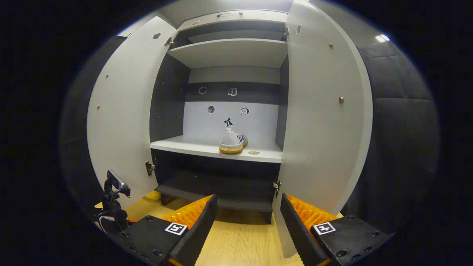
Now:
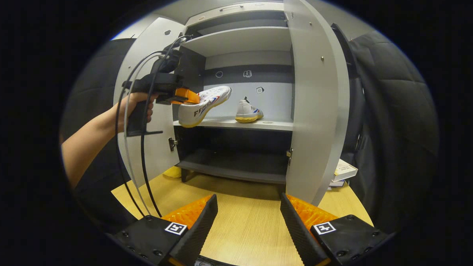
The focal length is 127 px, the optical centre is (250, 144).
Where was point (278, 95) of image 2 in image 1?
[264, 118]
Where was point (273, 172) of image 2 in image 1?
[258, 201]
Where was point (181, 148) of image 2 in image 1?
[159, 171]
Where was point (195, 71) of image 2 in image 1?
[178, 85]
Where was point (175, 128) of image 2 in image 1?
[152, 151]
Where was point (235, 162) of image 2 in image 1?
[217, 189]
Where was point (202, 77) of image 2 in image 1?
[184, 92]
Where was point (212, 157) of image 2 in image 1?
[193, 183]
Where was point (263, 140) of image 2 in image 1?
[245, 164]
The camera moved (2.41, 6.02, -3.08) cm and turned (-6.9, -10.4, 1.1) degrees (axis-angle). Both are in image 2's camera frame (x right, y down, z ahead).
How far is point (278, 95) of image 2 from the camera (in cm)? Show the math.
In image 1: (264, 118)
Lens distortion: too large to triangulate
Estimated depth ≈ 58.5 cm
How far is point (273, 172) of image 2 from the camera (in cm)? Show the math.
In image 1: (258, 201)
Lens distortion: too large to triangulate
Estimated depth ≈ 46.5 cm
